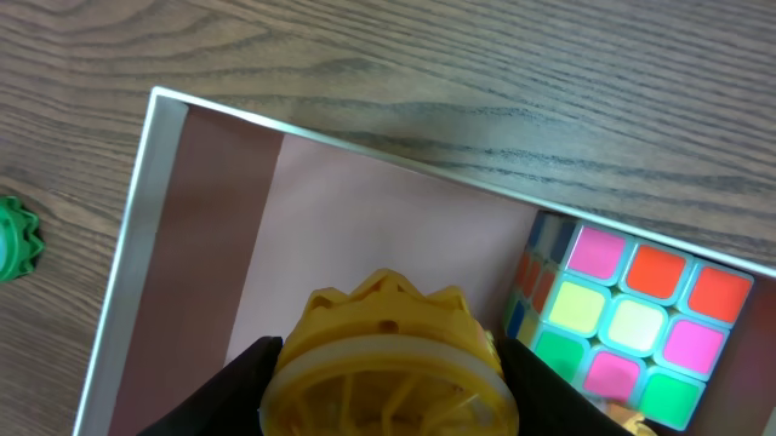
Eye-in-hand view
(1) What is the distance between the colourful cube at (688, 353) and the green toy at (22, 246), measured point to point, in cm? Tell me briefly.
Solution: ~31.1cm
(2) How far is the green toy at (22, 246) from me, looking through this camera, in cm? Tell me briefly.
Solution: 21.4cm from the camera.
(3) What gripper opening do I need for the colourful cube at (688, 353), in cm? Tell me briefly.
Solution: roughly 1.7cm
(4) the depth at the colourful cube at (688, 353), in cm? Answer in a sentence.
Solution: It's roughly 12.6cm from the lens.
